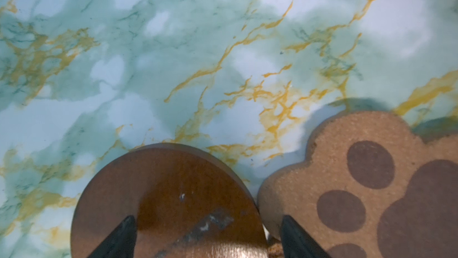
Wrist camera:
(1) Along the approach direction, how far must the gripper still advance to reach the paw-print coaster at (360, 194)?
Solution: 0.6 cm
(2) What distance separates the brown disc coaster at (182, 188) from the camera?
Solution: 9.7 cm
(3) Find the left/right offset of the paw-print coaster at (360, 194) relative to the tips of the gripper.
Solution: 7.9 cm to the right
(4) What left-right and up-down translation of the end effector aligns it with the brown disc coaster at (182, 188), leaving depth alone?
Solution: 1.1 cm to the left, 1.5 cm up
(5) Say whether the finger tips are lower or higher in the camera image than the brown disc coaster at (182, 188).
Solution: Lower
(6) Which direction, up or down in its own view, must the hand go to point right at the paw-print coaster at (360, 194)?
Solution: Up
